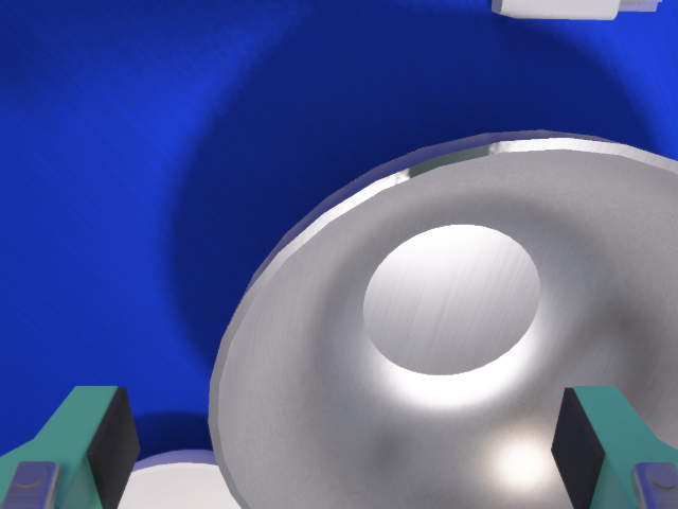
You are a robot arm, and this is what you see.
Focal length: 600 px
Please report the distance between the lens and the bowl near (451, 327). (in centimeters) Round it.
27 cm
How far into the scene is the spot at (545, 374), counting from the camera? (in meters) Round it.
0.28 m
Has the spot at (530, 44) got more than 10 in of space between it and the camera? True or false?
false
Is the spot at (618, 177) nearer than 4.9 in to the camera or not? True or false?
false
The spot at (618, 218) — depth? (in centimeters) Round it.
22 cm
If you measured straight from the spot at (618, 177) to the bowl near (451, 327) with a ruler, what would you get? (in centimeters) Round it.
10 cm
